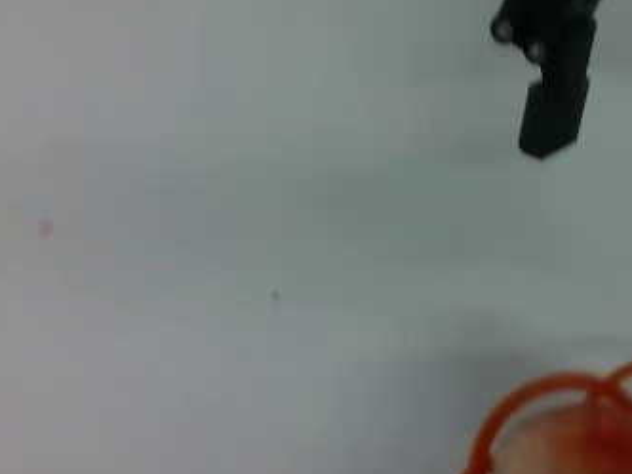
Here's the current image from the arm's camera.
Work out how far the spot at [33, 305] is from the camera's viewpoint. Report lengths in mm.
356 millimetres

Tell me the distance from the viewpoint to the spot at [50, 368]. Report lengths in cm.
34.4 centimetres

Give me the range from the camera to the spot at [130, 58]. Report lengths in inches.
15.9 inches

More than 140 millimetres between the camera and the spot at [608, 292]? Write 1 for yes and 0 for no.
1

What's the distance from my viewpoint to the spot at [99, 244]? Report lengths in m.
0.364 metres

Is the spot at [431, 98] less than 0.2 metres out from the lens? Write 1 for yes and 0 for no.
0

